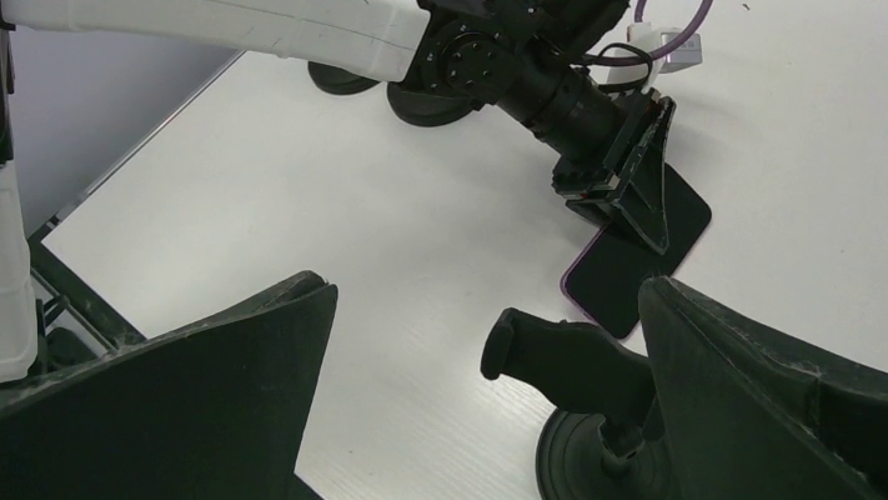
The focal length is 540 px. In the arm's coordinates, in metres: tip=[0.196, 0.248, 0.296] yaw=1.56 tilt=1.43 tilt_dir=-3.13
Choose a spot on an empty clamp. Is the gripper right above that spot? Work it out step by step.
Empty clamp: pixel (567, 359)
Where the gripper would land: (524, 371)
Offset right in the image ≈ 0.018 m
Offset up in the image ≈ 0.004 m
Image right, in the arm's axes = (cos(yaw), sin(yaw)) = (cos(1.56), sin(1.56)) = (0.011, 1.000)
Image up, in the arm's axes = (-sin(yaw), cos(yaw)) = (-1.000, 0.011)
Move = offset right * image right + offset up * image up = 0.018 * (0.011, 1.000) + 0.004 * (-1.000, 0.011) = (-0.004, 0.018) m
New position = tip + move = (0.196, 0.248) + (-0.004, 0.018) = (0.192, 0.266) m
Distance to move = sqrt((-0.004)^2 + 0.018^2) = 0.018 m
Lined up (within 0.02 m)? 0.018 < 0.02, so yes
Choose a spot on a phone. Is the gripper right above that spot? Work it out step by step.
Phone: pixel (630, 259)
Where the gripper would land: (524, 371)
Offset right in the image ≈ 0.067 m
Offset up in the image ≈ 0.148 m
Image right, in the arm's axes = (cos(yaw), sin(yaw)) = (cos(1.56), sin(1.56)) = (0.011, 1.000)
Image up, in the arm's axes = (-sin(yaw), cos(yaw)) = (-1.000, 0.011)
Move = offset right * image right + offset up * image up = 0.067 * (0.011, 1.000) + 0.148 * (-1.000, 0.011) = (-0.147, 0.069) m
New position = tip + move = (0.196, 0.248) + (-0.147, 0.069) = (0.049, 0.317) m
Distance to move = sqrt((-0.147)^2 + 0.069^2) = 0.162 m
Lined up (within 0.02 m)? 0.162 >= 0.02, so no
